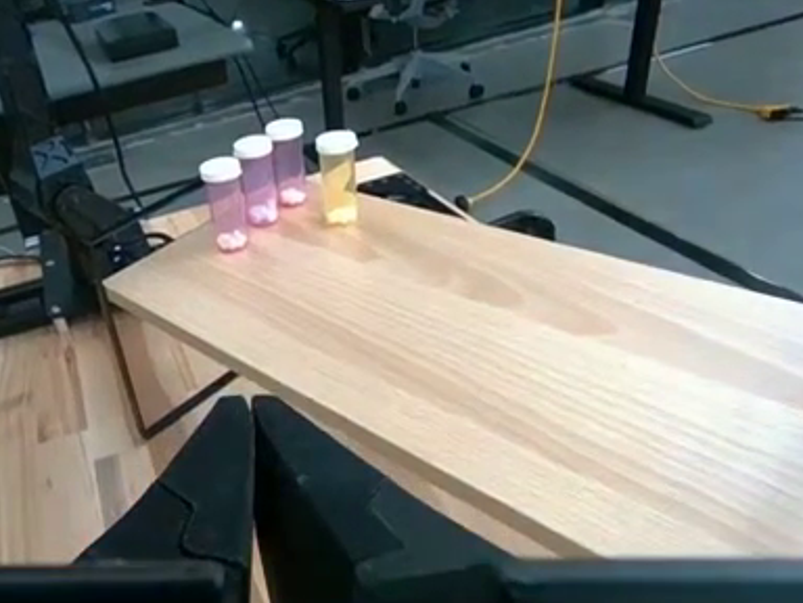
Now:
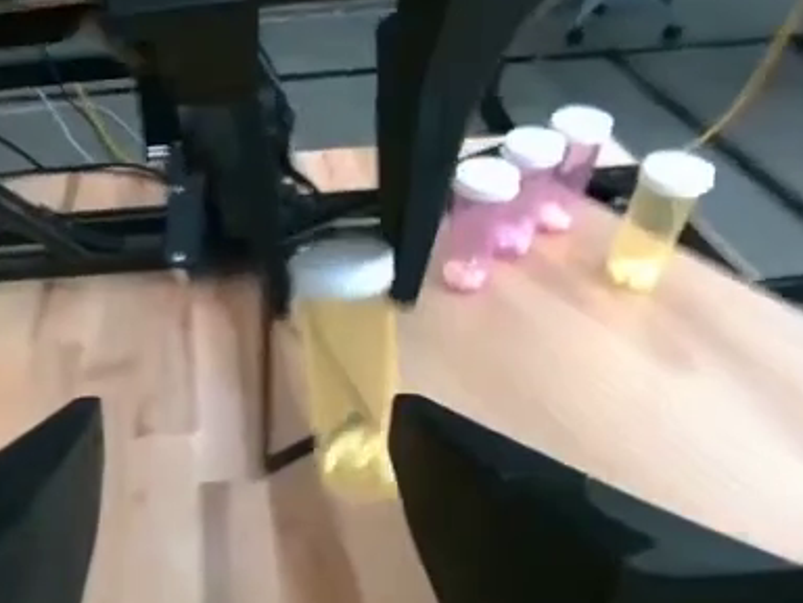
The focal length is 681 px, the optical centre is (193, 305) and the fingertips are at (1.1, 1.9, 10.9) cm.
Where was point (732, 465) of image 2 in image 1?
[399, 300]
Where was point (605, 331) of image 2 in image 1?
[327, 252]
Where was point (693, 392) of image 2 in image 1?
[378, 269]
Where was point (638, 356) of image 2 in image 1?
[347, 260]
